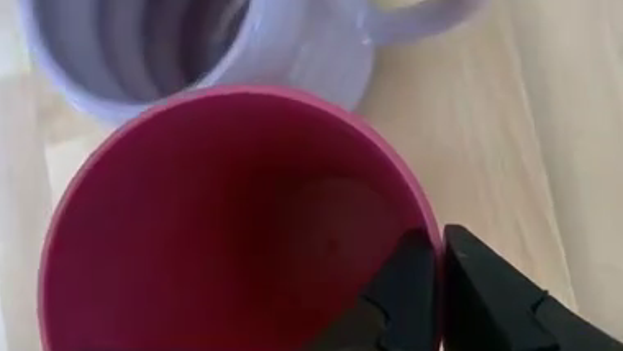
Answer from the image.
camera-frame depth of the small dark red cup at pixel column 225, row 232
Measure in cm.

Approximately 15.5 cm.

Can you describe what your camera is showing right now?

My black gripper is holding an empty cup by its rim, with a mug next to it on a light wooden surface.

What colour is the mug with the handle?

The mug is pale purple.

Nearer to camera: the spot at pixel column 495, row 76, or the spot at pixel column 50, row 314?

It looks like the spot at pixel column 50, row 314 is nearer.

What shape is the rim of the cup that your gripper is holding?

Its rim is round.

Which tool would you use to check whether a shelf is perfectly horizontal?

A spirit level

